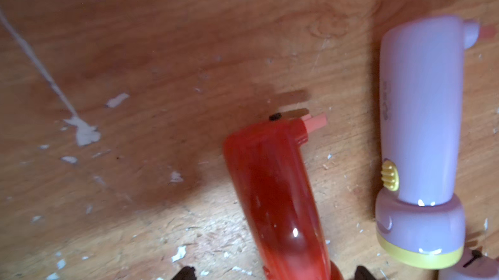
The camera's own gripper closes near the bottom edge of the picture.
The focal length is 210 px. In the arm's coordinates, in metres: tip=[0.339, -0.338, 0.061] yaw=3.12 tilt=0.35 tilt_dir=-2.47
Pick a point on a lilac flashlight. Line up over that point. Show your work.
Lilac flashlight: at (422, 130)
Spot straight below the gripper: (268, 264)
Gap right in the image ~ 0.084 m
Gap up in the image ~ 0.056 m
Image right, in the arm's axes = (cos(yaw), sin(yaw)) = (cos(3.12), sin(3.12)) = (-1.000, 0.022)
Image up, in the arm's axes = (-sin(yaw), cos(yaw)) = (-0.022, -1.000)
Move = gap right * image right + gap up * image up = 0.084 * (-1.000, 0.022) + 0.056 * (-0.022, -1.000) = (-0.085, -0.054) m
Target = tip + move = (0.339, -0.338) + (-0.085, -0.054) = (0.254, -0.392) m
Distance to move = sqrt((-0.085)**2 + (-0.054)**2) = 0.101 m
Lined up before the move (within 0.02 m)? 0.101 >= 0.02, so no
